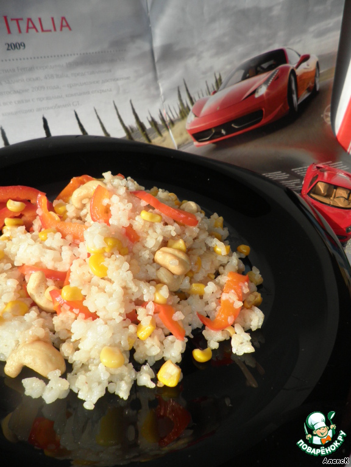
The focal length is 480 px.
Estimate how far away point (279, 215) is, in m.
0.252
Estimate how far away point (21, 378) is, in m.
0.195
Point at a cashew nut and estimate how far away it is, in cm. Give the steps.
Location: (35, 359)
Endpoints: (7, 361), (63, 357)
Size in the image = sqrt((63 - 7)^2 + (361 - 357)^2) = 56 px
Physical size: about 2.3 cm
Distance = focal length * physical size / size in the image = 480 * 2.3 / 56 = 19.7 cm
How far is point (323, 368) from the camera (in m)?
0.198
